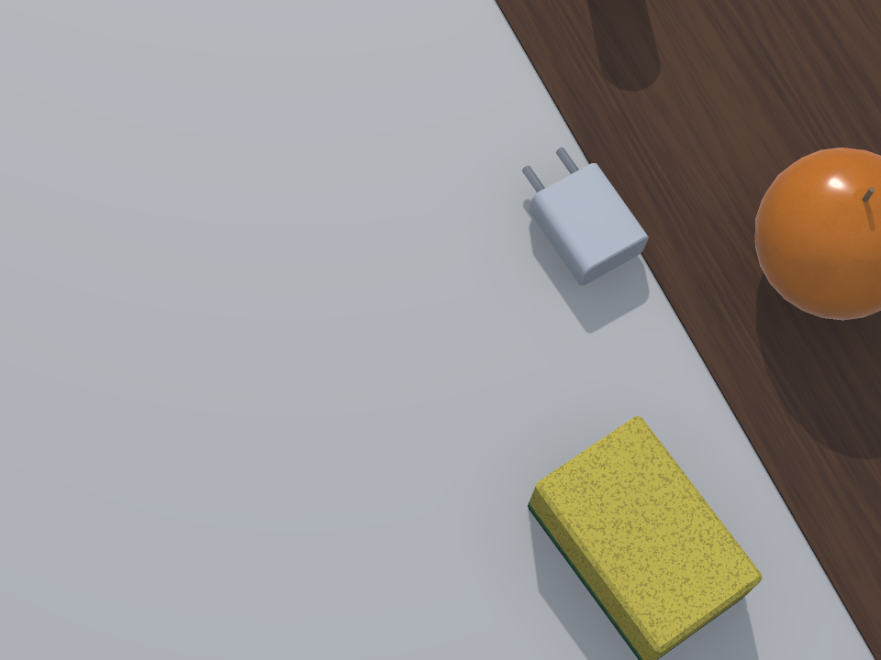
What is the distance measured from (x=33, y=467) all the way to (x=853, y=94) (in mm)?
428

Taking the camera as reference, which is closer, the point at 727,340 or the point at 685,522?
the point at 685,522

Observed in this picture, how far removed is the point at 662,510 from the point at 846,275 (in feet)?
0.425

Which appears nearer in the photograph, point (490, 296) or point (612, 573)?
point (612, 573)

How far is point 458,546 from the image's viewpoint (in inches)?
29.44

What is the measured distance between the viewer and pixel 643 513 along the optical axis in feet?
2.369

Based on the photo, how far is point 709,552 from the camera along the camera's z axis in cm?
71.8

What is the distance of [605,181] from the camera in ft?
2.597

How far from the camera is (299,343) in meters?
0.777

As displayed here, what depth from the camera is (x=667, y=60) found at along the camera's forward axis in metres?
0.840

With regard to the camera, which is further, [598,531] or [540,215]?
[540,215]

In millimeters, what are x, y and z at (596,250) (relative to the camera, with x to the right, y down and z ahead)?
(70, -36, 778)

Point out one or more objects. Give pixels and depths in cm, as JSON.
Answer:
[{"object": "plug", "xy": [585, 221], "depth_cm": 78.3}]

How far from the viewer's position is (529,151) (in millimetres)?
820

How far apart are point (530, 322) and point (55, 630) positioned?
0.820 ft

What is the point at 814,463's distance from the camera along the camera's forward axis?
0.770 metres

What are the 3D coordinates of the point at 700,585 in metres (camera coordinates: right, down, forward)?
(0.108, 0.106, 0.712)

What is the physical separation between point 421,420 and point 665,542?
124mm
